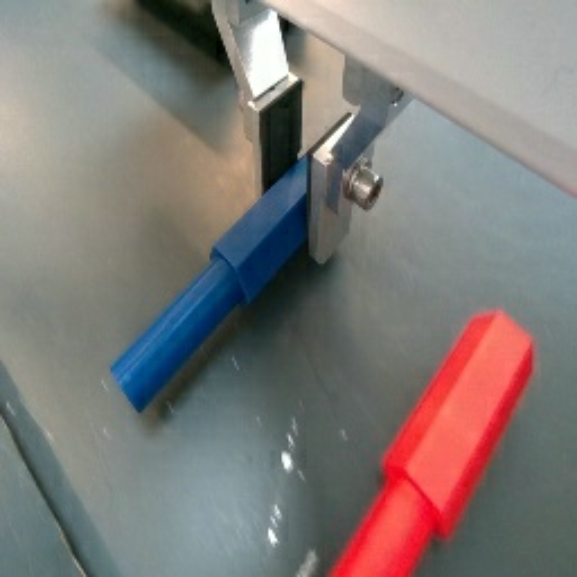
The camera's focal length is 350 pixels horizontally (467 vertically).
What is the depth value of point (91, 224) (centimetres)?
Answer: The camera is 16.2 centimetres from point (91, 224).
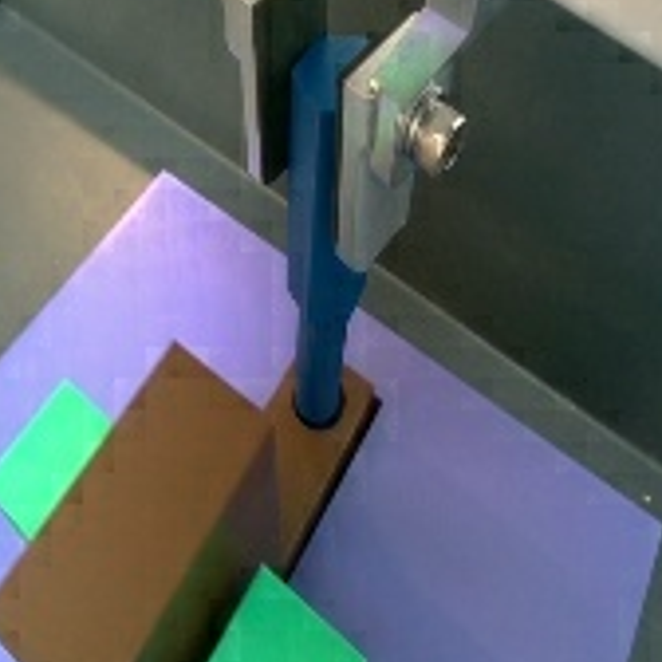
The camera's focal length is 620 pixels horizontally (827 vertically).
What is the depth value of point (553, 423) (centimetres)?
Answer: The camera is 29.5 centimetres from point (553, 423).
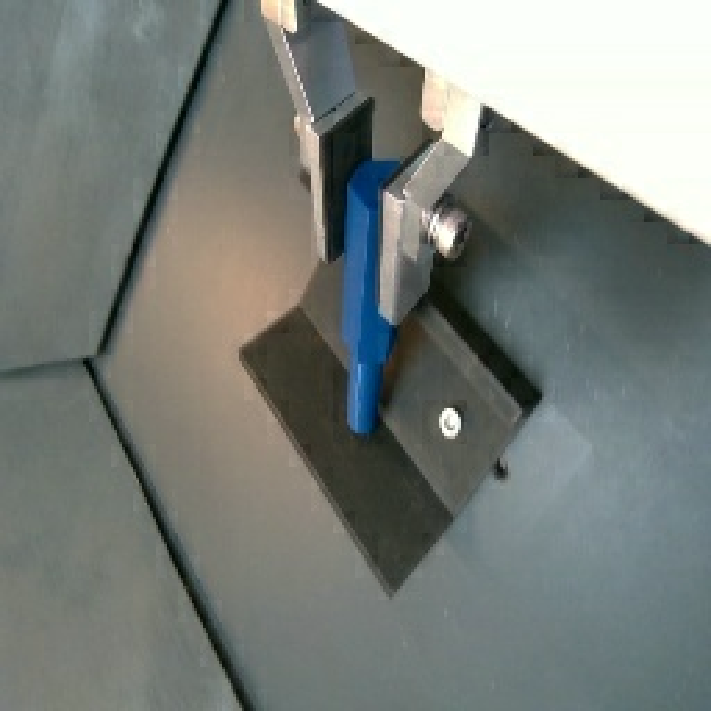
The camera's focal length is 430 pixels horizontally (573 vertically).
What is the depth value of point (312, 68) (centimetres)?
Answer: The camera is 12.0 centimetres from point (312, 68).
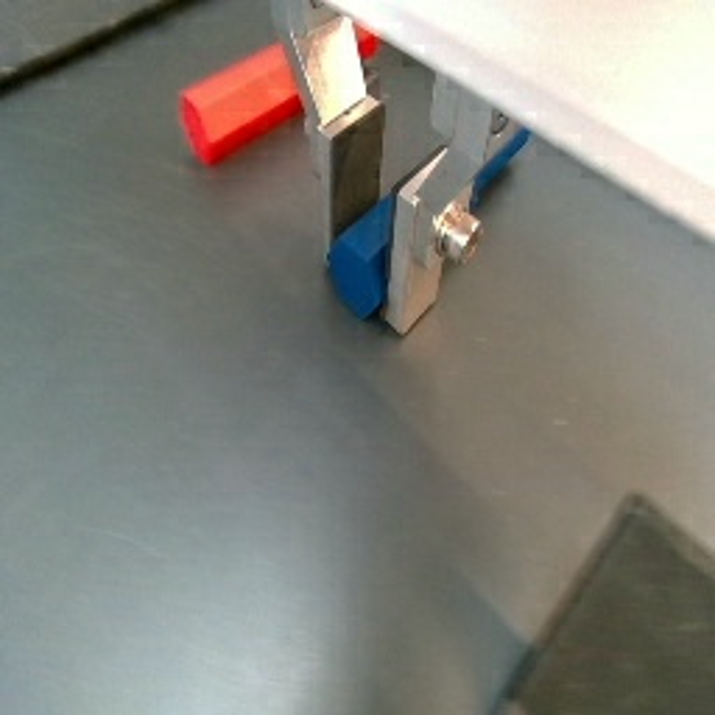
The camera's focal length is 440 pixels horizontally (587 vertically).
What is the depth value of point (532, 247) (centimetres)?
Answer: The camera is 16.5 centimetres from point (532, 247).
